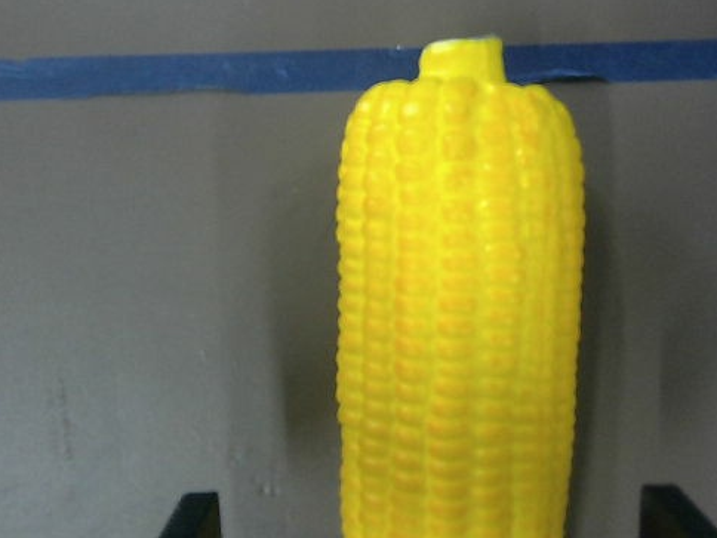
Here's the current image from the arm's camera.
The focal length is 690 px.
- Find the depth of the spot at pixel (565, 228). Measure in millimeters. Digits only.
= 132
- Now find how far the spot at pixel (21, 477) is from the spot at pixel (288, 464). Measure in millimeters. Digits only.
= 65
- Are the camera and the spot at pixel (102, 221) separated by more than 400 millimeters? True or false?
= False
